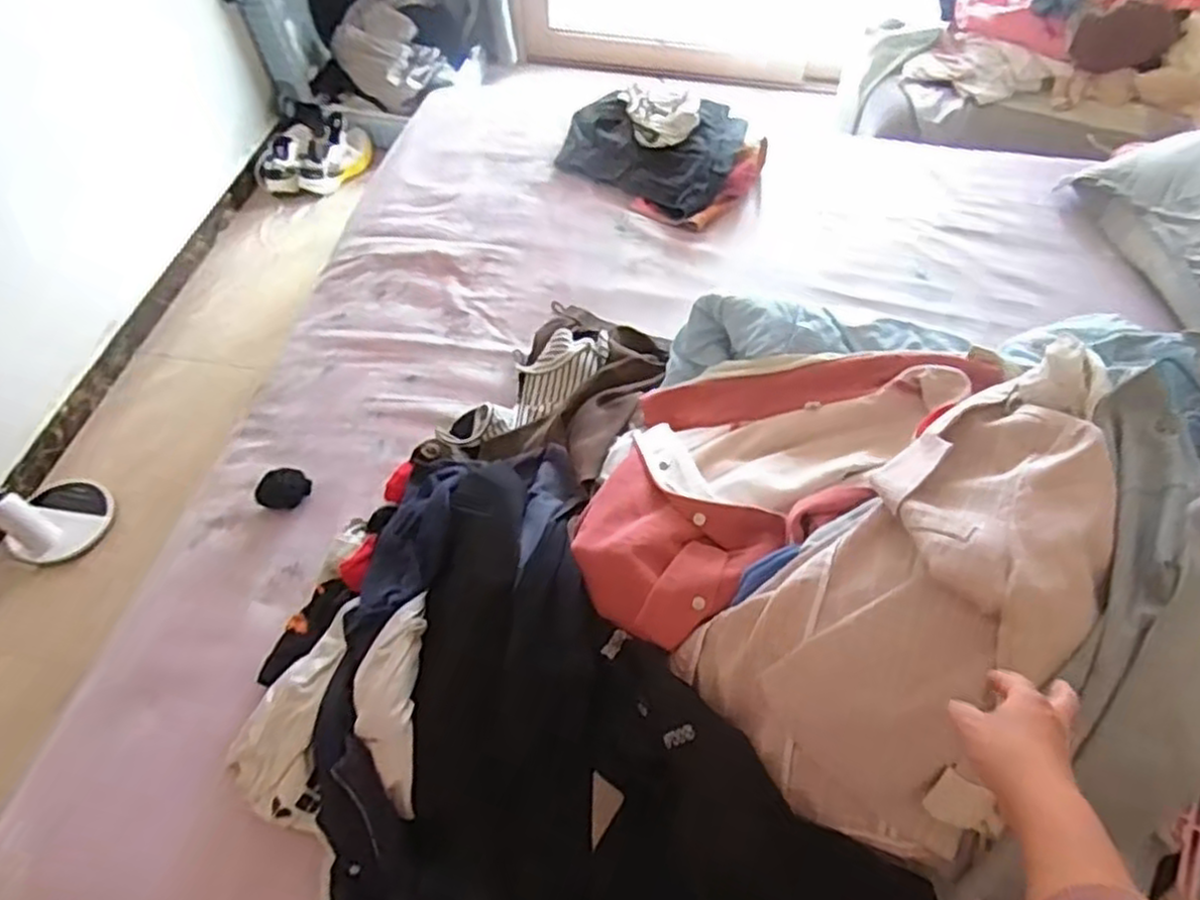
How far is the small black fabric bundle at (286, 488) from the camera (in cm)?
110.4
